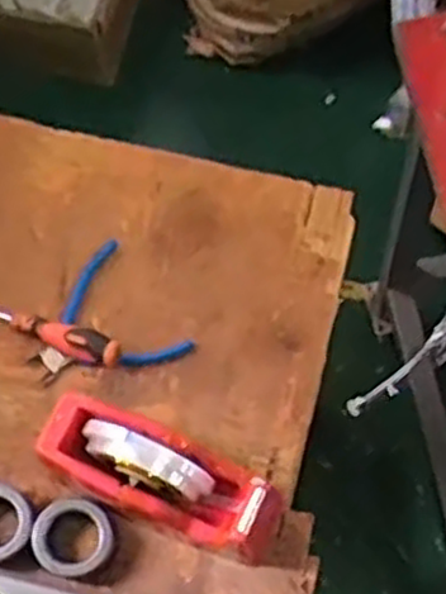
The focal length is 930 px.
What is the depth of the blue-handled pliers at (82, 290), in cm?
86.3
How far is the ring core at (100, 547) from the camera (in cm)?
80.5
